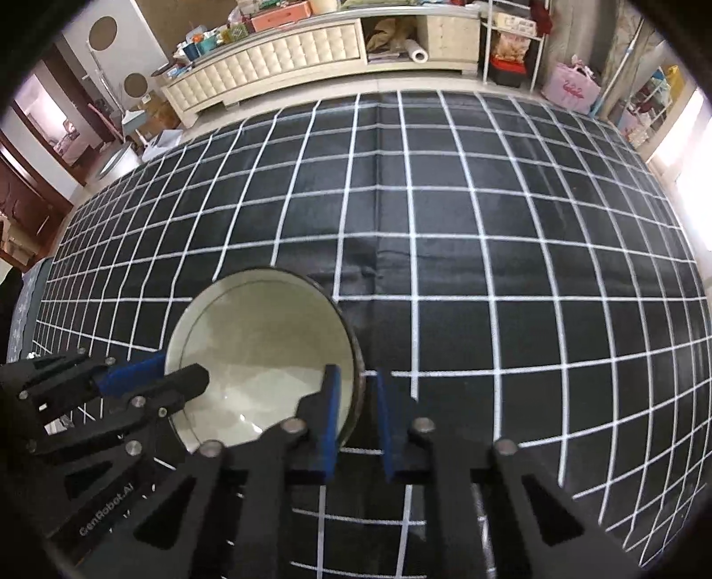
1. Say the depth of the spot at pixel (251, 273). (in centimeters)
roughly 12.5 centimeters
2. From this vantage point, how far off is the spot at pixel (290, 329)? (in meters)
roughly 0.130 meters
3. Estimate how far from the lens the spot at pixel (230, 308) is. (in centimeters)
roughly 12.9 centimeters
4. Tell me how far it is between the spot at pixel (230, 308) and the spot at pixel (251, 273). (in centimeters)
roughly 2.2 centimeters
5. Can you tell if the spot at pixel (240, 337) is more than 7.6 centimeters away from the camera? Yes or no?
yes
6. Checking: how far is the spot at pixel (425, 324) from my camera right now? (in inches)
roughly 6.1 inches
